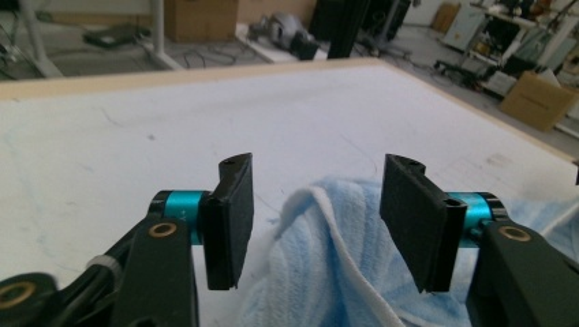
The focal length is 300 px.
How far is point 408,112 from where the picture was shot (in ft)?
1.512

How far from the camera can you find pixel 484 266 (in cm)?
6.5

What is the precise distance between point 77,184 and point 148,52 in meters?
1.983

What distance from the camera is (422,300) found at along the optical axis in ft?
0.600

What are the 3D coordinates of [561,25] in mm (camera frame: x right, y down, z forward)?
(2628, -1340, 2853)

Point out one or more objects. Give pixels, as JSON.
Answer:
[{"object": "towel", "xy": [321, 273]}]

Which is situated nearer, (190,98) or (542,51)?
(190,98)

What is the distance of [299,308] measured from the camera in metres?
0.131

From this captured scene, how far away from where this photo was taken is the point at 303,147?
1.020 ft

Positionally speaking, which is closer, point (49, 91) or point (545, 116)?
point (49, 91)

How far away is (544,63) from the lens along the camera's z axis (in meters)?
2.843

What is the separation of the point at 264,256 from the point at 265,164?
0.324 feet

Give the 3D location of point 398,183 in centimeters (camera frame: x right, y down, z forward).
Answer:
(3.4, 0.6, 9.4)

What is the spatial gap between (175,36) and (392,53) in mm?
2294

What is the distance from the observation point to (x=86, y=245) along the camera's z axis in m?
0.174

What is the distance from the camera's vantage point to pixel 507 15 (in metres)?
3.015

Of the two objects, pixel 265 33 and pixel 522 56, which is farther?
pixel 522 56

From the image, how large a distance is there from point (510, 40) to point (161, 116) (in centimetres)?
405.6
